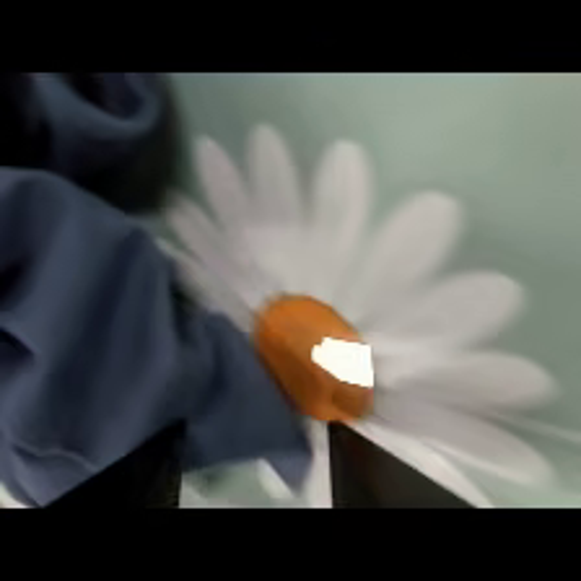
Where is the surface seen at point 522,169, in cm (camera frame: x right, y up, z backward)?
(5.0, 2.9, -11.1)

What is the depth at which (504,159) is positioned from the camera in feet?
0.370

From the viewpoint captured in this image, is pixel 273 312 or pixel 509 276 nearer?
pixel 509 276

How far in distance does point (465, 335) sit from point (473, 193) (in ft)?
0.109

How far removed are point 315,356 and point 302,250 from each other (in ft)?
0.105

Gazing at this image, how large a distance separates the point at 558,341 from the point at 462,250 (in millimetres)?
27

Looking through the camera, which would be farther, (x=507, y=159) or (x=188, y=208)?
(x=188, y=208)

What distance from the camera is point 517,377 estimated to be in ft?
0.431

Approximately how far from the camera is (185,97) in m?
0.154

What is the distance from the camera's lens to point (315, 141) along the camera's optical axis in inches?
5.38

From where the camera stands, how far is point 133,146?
0.558 ft

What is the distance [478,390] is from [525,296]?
0.027 metres

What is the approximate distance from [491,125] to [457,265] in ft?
0.097

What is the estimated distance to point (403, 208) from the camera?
0.130 m

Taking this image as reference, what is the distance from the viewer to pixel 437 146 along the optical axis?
12.0cm

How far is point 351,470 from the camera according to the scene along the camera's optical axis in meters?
0.165

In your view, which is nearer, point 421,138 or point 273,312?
point 421,138

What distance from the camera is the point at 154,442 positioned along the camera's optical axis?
170 millimetres

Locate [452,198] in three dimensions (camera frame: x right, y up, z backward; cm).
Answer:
(4.1, 2.6, -12.2)

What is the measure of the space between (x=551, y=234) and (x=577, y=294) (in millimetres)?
13

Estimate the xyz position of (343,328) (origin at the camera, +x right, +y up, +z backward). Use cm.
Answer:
(2.4, -0.1, -15.6)
